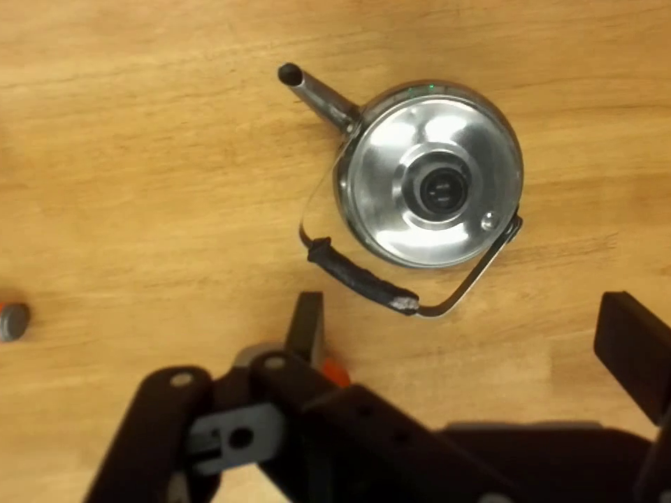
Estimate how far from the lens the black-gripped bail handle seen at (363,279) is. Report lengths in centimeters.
31.7 centimeters from the camera.
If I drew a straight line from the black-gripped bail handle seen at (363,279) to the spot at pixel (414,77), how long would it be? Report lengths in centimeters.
Somewhere around 13.9 centimeters.
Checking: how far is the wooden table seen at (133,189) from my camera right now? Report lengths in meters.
I'd say 0.366 meters.
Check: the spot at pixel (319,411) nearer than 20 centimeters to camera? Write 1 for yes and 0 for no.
1
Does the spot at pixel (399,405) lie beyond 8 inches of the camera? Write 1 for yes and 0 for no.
1
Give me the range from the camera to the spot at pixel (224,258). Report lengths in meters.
That's 0.377 meters.
